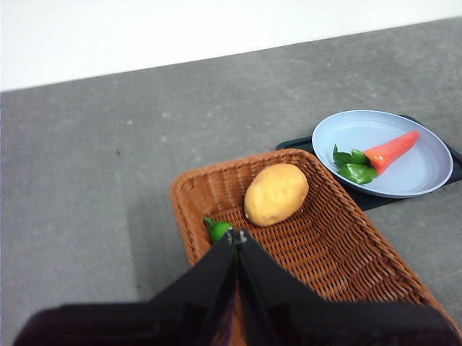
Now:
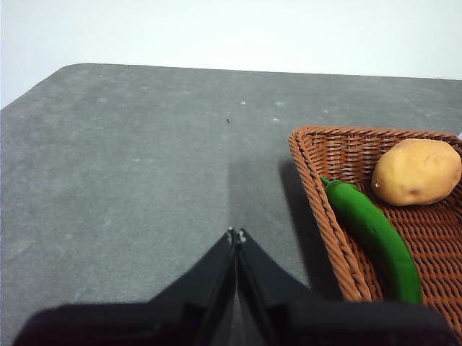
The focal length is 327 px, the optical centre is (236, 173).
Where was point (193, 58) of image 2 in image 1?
[66, 71]
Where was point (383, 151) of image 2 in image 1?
[252, 176]
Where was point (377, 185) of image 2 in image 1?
[247, 216]
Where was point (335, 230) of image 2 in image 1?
hidden
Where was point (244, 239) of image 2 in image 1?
on the gripper
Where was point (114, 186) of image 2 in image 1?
[22, 272]
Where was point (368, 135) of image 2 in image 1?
[237, 167]
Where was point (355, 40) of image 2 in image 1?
[225, 22]
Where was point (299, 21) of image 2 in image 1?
[165, 15]
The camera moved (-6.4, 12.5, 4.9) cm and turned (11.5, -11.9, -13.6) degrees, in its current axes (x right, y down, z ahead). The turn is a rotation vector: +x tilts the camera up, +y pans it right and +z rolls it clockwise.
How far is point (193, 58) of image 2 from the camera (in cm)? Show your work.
In image 1: (66, 71)
Lens distortion: small
With the camera's turn undone = (66, 71) rotated by (-11.5, 11.9, 13.6) degrees = (168, 119)
Shift in y = 119 − 58 = 61 px
Pixels from centre = 119 − 173 = -54 px
Depth = (focal length × move down − pixels from centre × move ahead) ÷ shift = (327 × 12.5 − (-54) × 4.9) ÷ 61 = (4087.5 − (-264.6)) ÷ 61 = 4352.1 ÷ 61 = 71.3 cm
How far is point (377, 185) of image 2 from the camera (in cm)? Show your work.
In image 1: (247, 216)
Lens distortion: small
With the camera's turn undone = (247, 216) rotated by (-11.5, 11.9, 13.6) degrees = (299, 297)
Shift in y = 297 − 185 = 112 px
Pixels from centre = 297 − 173 = 124 px
Depth = (focal length × move down − pixels from centre × move ahead) ÷ shift = (327 × 12.5 − 124 × 4.9) ÷ 112 = (4087.5 − 607.6) ÷ 112 = 3479.9 ÷ 112 = 31.1 cm
